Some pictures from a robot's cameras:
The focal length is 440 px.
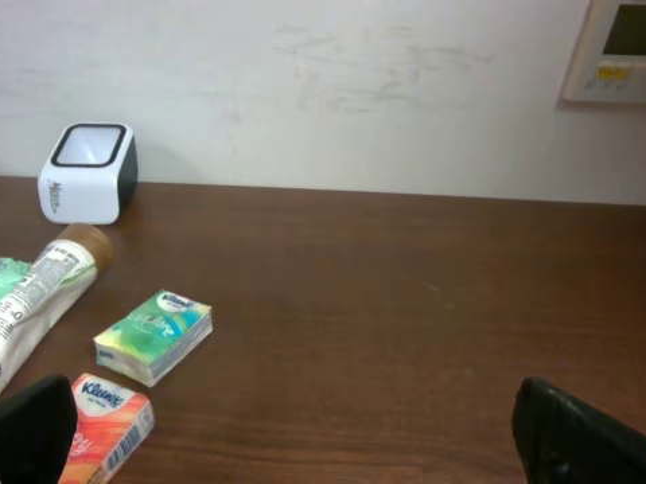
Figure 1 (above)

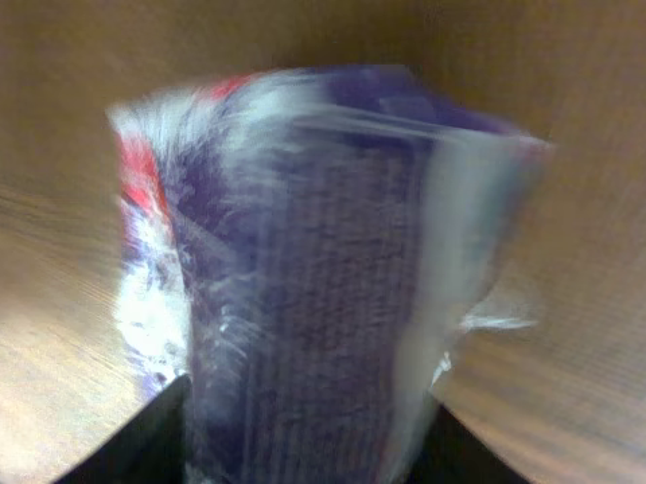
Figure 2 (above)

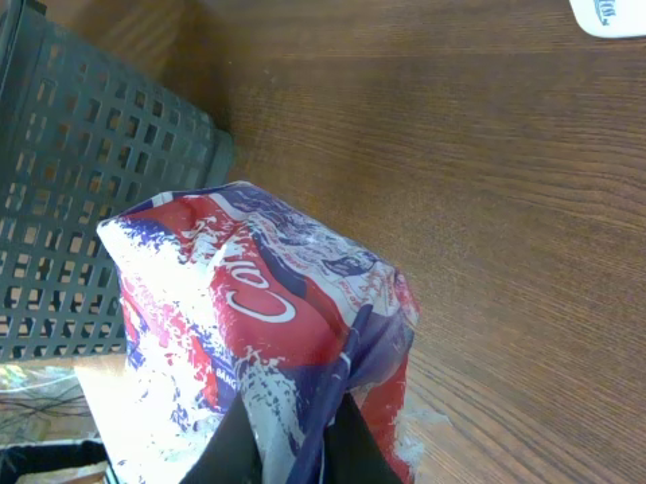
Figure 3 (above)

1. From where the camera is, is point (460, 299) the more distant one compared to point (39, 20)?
no
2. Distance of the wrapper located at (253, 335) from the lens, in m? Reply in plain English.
The wrapper located at (253, 335) sits about 0.079 m away.
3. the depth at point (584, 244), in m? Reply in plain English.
I'd estimate 0.275 m.
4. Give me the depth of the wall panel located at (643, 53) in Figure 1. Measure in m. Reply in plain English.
Around 0.558 m.
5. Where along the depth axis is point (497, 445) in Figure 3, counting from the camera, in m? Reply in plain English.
About 0.283 m from the camera.
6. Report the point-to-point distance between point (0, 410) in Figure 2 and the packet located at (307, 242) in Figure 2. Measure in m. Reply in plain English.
~0.433 m
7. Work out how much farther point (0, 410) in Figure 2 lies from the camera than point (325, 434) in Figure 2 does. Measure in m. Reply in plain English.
About 0.297 m.
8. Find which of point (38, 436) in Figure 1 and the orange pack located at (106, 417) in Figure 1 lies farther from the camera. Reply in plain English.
The orange pack located at (106, 417) in Figure 1 lies farther out.
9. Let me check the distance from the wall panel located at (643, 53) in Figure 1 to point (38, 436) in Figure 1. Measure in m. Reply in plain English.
I get 0.706 m.
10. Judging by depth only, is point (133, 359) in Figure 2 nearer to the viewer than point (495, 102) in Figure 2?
no
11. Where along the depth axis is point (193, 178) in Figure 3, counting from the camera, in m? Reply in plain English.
It's about 0.549 m away.
